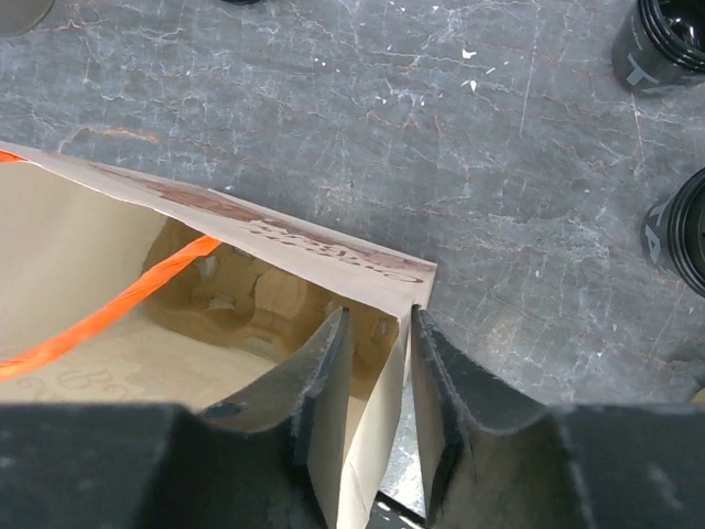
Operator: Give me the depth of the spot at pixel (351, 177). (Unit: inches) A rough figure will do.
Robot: 16in
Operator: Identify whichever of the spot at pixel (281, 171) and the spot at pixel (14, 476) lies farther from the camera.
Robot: The spot at pixel (281, 171)
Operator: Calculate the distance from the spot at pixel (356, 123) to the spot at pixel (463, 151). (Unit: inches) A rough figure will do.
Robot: 4in
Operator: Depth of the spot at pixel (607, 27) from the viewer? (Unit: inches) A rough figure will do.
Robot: 14in
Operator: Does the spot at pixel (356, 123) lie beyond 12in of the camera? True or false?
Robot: True
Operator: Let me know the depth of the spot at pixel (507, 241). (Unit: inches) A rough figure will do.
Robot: 15in
